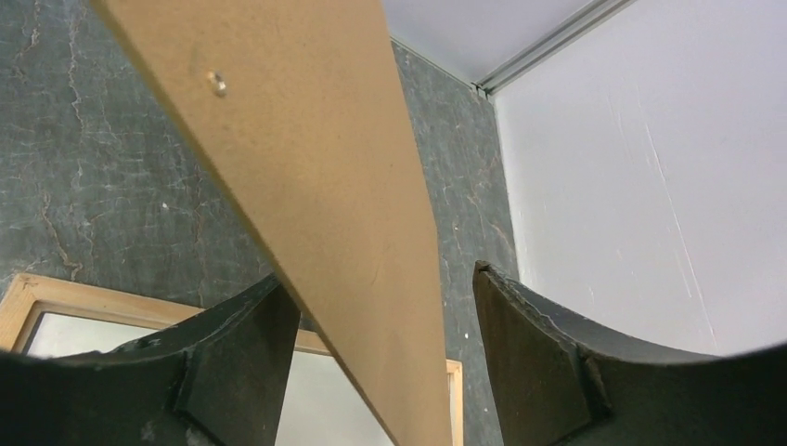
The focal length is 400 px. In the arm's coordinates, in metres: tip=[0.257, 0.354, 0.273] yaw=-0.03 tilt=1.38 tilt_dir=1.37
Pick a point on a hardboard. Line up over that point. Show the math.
Hardboard: pixel (302, 139)
Where the gripper would land: (374, 274)
Offset right in the image: about -0.052 m
Offset up in the image: about 0.019 m
Image right, in the arm's axes = (cos(yaw), sin(yaw)) = (cos(-0.03), sin(-0.03)) = (1.000, -0.030)
Image up, in the arm's axes = (-sin(yaw), cos(yaw)) = (0.030, 1.000)
Move = offset right * image right + offset up * image up = -0.052 * (1.000, -0.030) + 0.019 * (0.030, 1.000) = (-0.051, 0.021) m
Goal = tip + move = (0.257, 0.354) + (-0.051, 0.021) = (0.206, 0.375) m
Length of the move = sqrt((-0.051)^2 + 0.021^2) = 0.055 m
Already lined up (within 0.02 m)? 0.055 >= 0.02, so no
